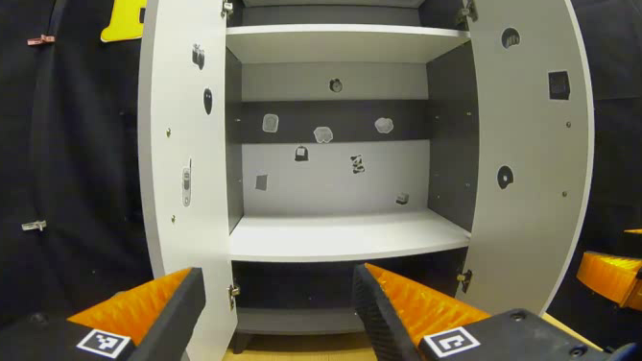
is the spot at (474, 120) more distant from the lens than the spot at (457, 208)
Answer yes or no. no
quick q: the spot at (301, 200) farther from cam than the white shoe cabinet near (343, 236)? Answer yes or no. yes
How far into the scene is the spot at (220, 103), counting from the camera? 0.455 m
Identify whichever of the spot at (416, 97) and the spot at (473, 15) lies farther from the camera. the spot at (416, 97)
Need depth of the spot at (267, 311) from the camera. 0.662 m
